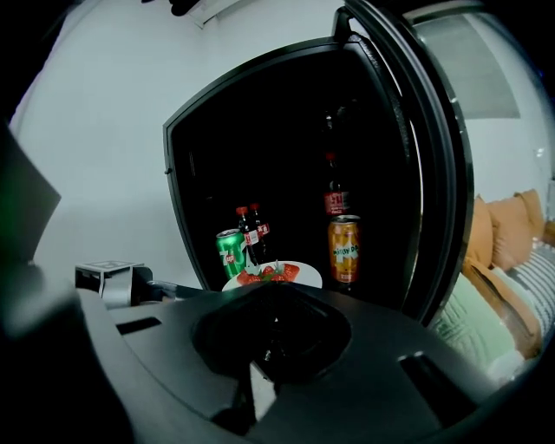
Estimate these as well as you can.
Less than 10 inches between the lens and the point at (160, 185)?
no
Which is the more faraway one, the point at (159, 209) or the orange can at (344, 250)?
point at (159, 209)
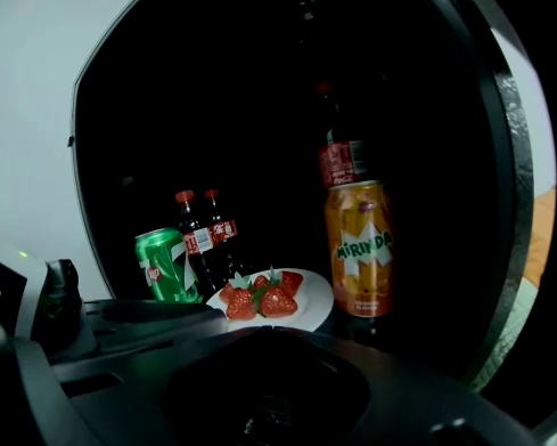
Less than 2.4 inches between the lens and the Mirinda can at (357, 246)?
no
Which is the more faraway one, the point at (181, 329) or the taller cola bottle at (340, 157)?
taller cola bottle at (340, 157)
